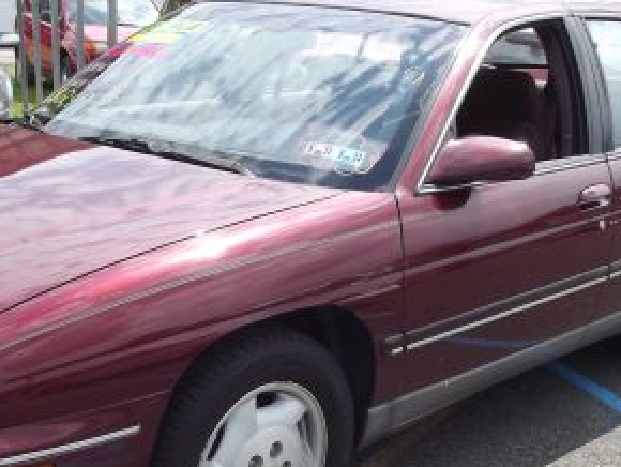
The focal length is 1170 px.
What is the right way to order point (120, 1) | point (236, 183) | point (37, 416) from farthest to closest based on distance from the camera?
point (120, 1) → point (236, 183) → point (37, 416)

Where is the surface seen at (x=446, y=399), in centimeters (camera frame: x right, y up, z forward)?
(45, -55, 385)

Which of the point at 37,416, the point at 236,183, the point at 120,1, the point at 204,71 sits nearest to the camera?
the point at 37,416

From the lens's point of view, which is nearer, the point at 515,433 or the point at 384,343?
the point at 384,343

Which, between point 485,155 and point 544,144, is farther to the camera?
point 544,144

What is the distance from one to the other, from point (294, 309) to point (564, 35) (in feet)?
6.31

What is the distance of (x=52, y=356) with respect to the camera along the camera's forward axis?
8.60 ft

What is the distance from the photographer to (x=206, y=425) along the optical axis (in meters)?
2.95

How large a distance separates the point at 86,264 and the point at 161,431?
46 cm

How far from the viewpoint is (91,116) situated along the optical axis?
410cm

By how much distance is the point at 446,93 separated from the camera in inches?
147

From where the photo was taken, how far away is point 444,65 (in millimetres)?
3845

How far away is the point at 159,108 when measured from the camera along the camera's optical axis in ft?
13.1

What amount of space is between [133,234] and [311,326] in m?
0.64

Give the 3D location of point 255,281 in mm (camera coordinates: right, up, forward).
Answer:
(-143, -126, 3045)

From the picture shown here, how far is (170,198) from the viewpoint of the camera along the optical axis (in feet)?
10.7

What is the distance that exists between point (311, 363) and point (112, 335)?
0.70m

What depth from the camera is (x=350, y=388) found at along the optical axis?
348cm

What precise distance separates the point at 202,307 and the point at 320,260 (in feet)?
1.47

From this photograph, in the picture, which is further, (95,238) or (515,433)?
(515,433)

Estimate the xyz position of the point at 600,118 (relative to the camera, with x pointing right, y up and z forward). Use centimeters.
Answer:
(108, 42, 449)

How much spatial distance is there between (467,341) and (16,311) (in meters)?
1.69

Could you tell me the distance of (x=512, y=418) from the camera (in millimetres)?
4779
